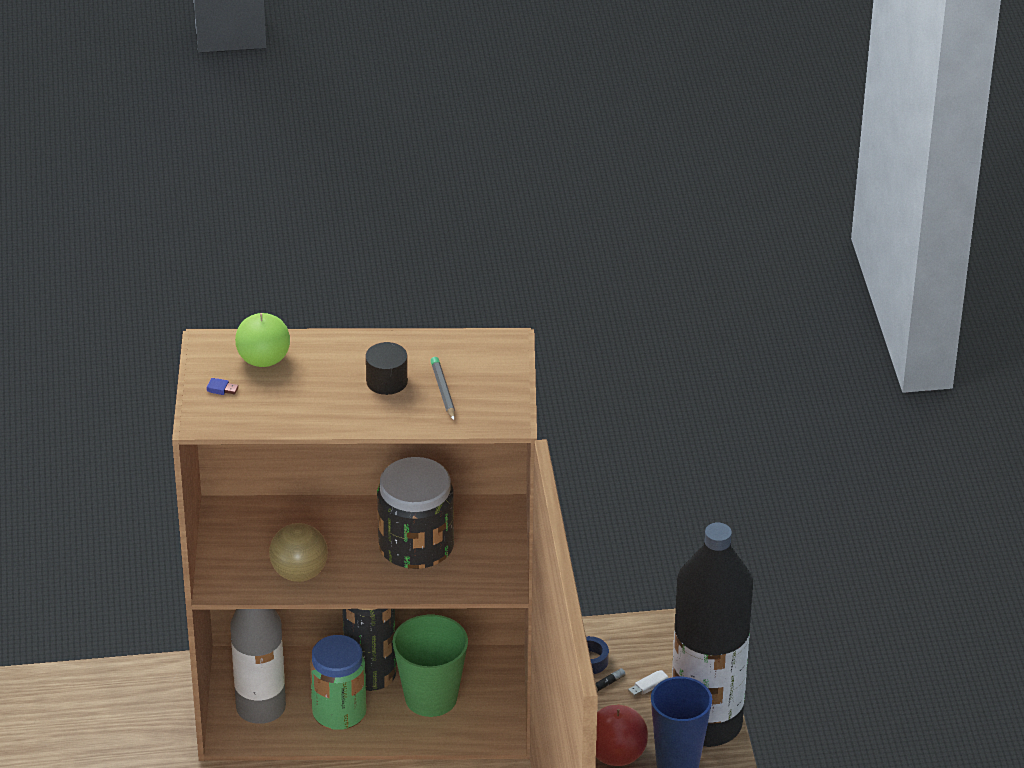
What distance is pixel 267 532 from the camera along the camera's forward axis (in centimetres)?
381.0

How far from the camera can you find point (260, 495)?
151.88 inches

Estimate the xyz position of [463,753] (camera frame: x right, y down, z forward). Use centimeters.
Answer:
(-5.8, 43.9, 388.8)

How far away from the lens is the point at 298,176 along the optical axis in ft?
18.984

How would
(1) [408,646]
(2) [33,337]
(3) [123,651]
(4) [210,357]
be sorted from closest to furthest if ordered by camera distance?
(4) [210,357]
(1) [408,646]
(3) [123,651]
(2) [33,337]

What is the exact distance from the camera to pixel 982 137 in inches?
197.80

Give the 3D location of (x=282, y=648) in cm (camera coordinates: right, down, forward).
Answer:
(-27.2, 31.3, 388.0)

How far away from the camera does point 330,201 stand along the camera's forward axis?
5.732 m

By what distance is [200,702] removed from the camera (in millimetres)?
3834

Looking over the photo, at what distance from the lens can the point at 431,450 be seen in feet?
12.518

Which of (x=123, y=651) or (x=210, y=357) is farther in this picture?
(x=123, y=651)

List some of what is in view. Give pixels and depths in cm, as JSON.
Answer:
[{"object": "cup", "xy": [680, 721], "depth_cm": 378.5}, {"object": "cylinder", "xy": [386, 368], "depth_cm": 358.9}]

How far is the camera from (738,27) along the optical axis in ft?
20.162

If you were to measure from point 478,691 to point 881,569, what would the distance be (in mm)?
1236

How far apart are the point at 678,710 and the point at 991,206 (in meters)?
2.095

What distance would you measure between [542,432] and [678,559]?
1.180 ft

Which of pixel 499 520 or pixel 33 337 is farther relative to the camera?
pixel 33 337

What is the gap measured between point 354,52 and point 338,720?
94.67 inches
